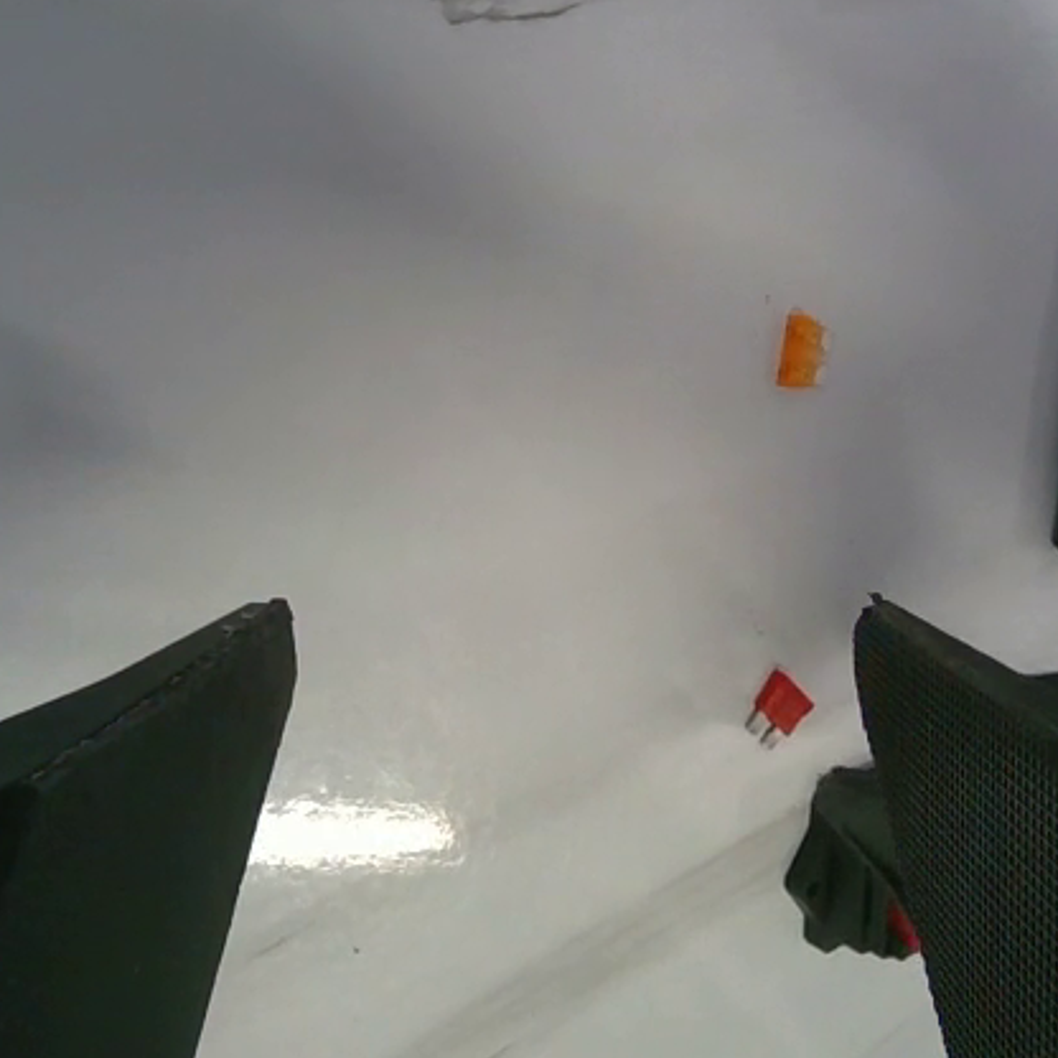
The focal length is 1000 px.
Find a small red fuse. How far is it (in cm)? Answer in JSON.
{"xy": [784, 705], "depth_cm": 28.9}
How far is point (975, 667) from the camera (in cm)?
11.3
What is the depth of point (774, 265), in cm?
25.5
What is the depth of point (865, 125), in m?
0.27
